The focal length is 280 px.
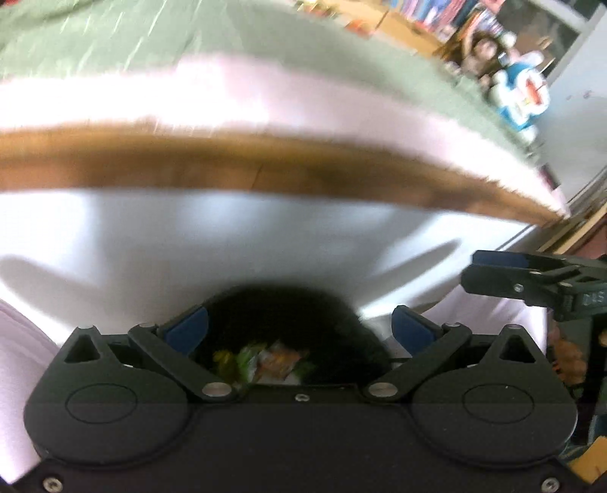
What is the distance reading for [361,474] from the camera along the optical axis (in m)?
0.036

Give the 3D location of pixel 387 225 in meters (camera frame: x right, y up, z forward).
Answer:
(0.110, 0.018, 0.351)

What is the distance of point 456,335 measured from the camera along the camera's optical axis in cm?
7.9

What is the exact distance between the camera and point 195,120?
0.402 ft

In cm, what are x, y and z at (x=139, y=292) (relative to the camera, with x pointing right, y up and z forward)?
(-21.1, -6.9, 32.6)

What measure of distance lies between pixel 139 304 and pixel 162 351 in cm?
34.5

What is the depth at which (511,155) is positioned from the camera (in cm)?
38.4

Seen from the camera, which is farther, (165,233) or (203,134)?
(165,233)

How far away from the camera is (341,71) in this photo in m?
0.203

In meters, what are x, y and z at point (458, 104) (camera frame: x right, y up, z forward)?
(0.254, 0.219, 0.372)

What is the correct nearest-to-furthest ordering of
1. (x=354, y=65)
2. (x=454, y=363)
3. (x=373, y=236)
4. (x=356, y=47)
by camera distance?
(x=454, y=363) < (x=354, y=65) < (x=356, y=47) < (x=373, y=236)

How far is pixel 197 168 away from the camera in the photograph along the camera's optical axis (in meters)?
0.169

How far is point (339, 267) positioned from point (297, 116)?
0.309 meters

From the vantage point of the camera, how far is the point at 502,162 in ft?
0.986

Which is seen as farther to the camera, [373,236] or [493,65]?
[493,65]

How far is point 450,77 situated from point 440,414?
0.756 meters

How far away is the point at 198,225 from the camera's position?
0.250 meters

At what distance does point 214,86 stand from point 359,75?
0.491 ft

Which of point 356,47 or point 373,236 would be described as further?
point 373,236

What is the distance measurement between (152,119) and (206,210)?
12.8cm

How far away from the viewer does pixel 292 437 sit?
0.046 m

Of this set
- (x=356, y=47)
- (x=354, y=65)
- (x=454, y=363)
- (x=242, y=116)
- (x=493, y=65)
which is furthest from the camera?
(x=493, y=65)

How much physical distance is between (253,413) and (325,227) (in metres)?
0.268
